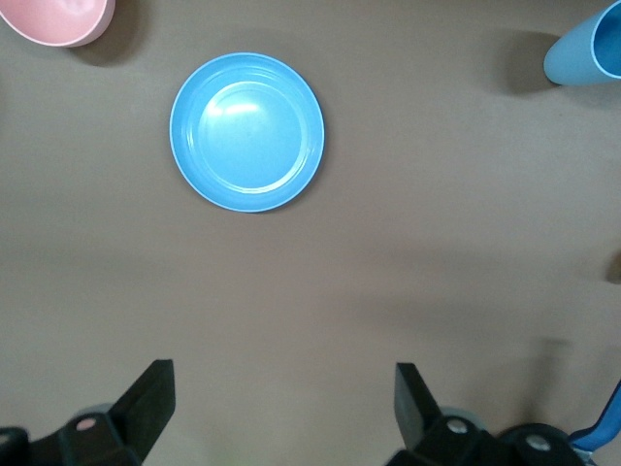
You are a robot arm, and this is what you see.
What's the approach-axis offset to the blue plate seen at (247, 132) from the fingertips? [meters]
Looks like 0.351 m.
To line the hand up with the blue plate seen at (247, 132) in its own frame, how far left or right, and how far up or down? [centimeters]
The in-plane displacement from the gripper axis to the blue plate seen at (247, 132) amounts to 7.2 cm left and 15.5 cm up.
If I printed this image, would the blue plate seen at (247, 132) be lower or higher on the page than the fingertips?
The blue plate seen at (247, 132) is higher in the image.
